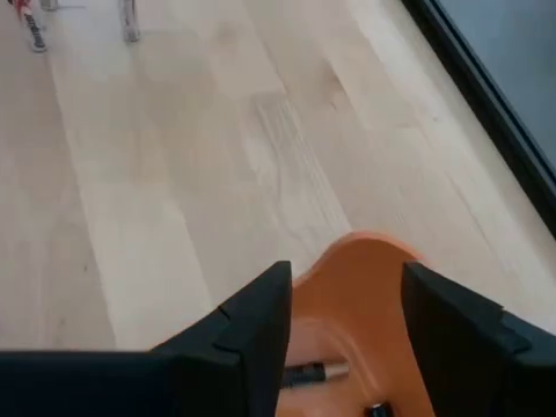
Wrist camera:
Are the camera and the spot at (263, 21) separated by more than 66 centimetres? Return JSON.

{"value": false}

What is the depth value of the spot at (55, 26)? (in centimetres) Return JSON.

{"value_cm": 23.8}

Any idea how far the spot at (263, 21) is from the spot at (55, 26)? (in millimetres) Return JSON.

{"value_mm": 133}

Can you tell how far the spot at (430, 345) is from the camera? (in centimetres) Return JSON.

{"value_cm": 8.2}

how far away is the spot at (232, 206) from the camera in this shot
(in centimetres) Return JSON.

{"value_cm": 21.0}

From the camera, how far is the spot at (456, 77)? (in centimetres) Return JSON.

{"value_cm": 29.5}

